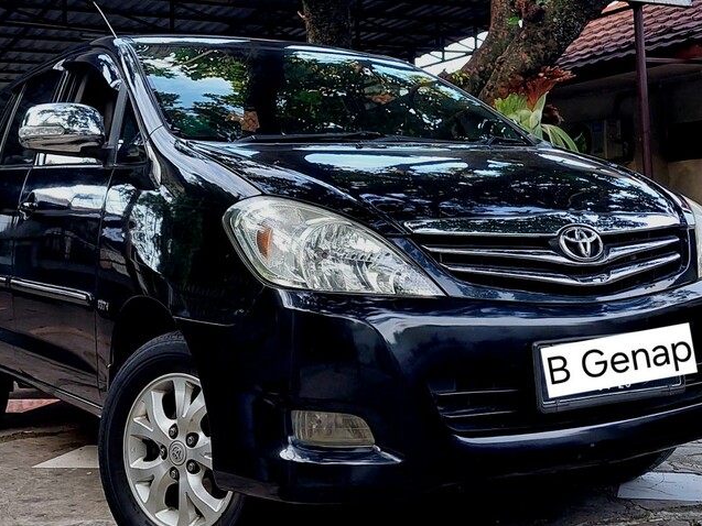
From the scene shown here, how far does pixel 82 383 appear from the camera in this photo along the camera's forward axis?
128 inches

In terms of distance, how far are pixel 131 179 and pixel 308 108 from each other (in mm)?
725

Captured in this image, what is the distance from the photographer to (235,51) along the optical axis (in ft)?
11.9

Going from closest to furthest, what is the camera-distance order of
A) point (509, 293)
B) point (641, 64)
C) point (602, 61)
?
1. point (509, 293)
2. point (641, 64)
3. point (602, 61)

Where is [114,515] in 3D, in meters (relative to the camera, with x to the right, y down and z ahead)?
(-0.66, 0.70, 2.79)

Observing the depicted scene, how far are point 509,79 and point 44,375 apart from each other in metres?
4.51

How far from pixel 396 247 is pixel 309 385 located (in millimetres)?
382

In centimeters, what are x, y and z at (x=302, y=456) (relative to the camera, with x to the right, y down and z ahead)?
(-11, 43, 224)

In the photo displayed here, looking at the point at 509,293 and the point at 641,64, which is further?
the point at 641,64

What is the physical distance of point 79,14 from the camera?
1557 cm

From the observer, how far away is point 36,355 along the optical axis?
3.58 m

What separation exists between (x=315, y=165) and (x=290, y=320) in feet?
1.87

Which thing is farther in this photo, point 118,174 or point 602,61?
point 602,61

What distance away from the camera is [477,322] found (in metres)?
2.29

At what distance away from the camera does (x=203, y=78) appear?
3.34 meters

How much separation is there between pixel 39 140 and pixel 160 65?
0.48m

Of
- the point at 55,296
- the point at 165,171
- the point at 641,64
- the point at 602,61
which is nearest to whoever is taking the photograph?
the point at 165,171

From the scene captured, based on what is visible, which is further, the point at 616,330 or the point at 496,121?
the point at 496,121

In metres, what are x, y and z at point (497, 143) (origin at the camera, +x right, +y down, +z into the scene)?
(0.51, -0.41, 3.46)

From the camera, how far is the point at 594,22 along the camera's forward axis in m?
12.8

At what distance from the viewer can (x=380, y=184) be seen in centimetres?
257

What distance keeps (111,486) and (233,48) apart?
1.66 m

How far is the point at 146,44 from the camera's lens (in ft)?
11.6
